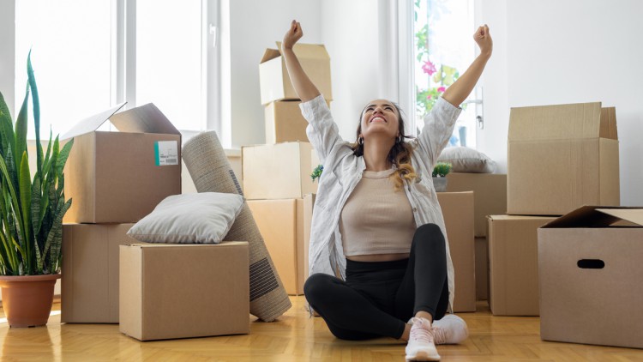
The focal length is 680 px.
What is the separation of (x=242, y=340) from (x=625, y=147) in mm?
1742

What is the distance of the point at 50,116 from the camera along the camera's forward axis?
3543 mm

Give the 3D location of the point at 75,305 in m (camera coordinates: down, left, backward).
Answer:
(0.49, 0.97, -2.68)

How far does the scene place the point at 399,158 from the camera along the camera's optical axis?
7.59 feet

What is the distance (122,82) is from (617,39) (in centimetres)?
249

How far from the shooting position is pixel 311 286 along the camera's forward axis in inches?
81.9

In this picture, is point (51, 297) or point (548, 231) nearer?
point (548, 231)

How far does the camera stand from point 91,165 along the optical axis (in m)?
2.64

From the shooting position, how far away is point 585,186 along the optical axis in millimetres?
2584

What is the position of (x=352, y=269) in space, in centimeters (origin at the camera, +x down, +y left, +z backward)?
(29, -10, -223)

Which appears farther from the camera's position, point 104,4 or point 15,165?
point 104,4

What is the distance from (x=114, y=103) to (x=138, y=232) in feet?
4.98

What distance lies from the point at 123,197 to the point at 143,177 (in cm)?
11

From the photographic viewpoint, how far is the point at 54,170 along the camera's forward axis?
2715mm

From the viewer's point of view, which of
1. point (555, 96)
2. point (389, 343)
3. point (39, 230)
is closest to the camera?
point (389, 343)

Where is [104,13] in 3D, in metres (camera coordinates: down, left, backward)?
(-0.91, 1.19, -3.71)

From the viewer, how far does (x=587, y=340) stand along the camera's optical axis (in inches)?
81.5

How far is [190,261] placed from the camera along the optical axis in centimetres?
230

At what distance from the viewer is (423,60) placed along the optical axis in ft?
12.9

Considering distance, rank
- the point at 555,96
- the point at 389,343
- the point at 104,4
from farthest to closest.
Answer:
the point at 104,4 → the point at 555,96 → the point at 389,343

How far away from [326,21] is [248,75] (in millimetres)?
672

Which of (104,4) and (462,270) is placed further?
(104,4)

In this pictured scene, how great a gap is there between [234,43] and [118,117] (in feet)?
4.32
